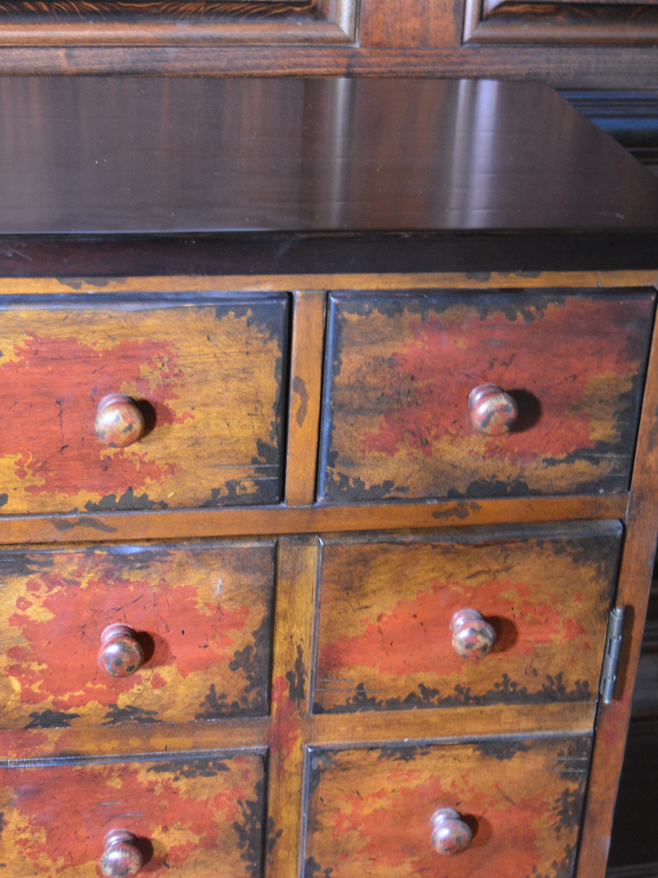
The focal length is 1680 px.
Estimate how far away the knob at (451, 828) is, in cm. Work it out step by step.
Opposite edges: (450, 808), (450, 854)
Actual size ~ 3.3 cm
Size in pixels = 854 - 808 = 46 px
Distance = focal length * actual size / size in pixels = 1680 * 3.3 / 46 = 120.5 cm
